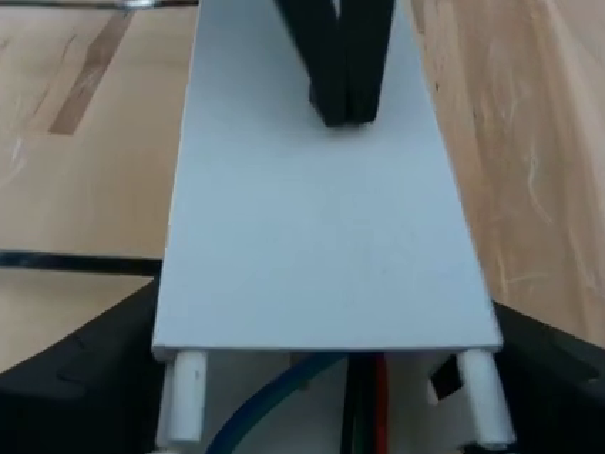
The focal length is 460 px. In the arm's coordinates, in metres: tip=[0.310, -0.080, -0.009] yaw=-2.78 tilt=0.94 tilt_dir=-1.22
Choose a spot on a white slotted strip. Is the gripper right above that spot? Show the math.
White slotted strip: pixel (319, 222)
Where the gripper would land: (302, 292)
Gap right in the image ≈ 0.001 m
Gap up in the image ≈ 0.003 m
Image right, in the arm's axes = (cos(yaw), sin(yaw)) = (cos(-2.78), sin(-2.78)) = (-0.935, -0.354)
Image up, in the arm's axes = (-sin(yaw), cos(yaw)) = (0.354, -0.935)
Move = gap right × image right + gap up × image up = 0.001 × (-0.935, -0.354) + 0.003 × (0.354, -0.935) = (0.000, -0.003) m
Target = tip + move = (0.310, -0.080) + (0.000, -0.003) = (0.310, -0.083) m
Length of the move = √(0.000² + (-0.003)²) = 0.003 m
Lined up (within 0.02 m)? 0.003 < 0.02, so yes
